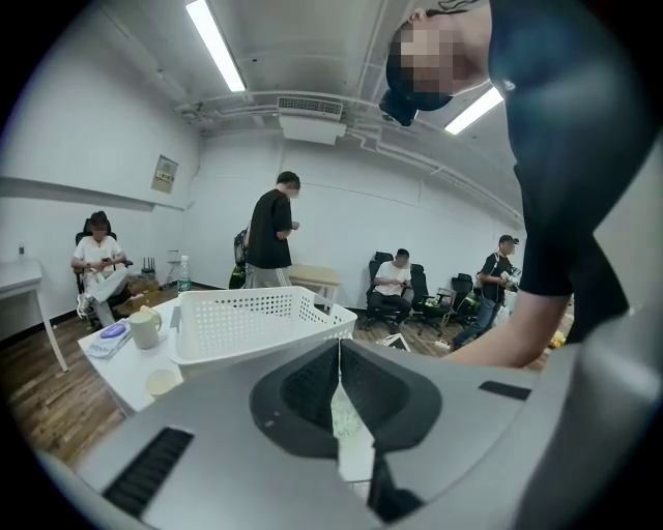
Q1. Find the distance between the point at 296,335 and the camera. Answer in feet.
A1. 1.6ft

Q2. how far apart the point at 394,246 and the point at 296,335
Answer in feet.
A2. 8.7ft

Q3. How far does the camera sit from the point at 319,327? Answer in feet.
A3. 1.4ft

Q4. In the actual world, the point at 319,327 is how far from the point at 359,262? Answer in feet.
A4. 7.8ft

Q5. How far is the point at 262,292 from where the picture was taken? Answer in feet.
A5. 1.4ft

Q6. Using depth, how far is the point at 338,211 from the point at 397,198? Answer in feet.
A6. 3.8ft

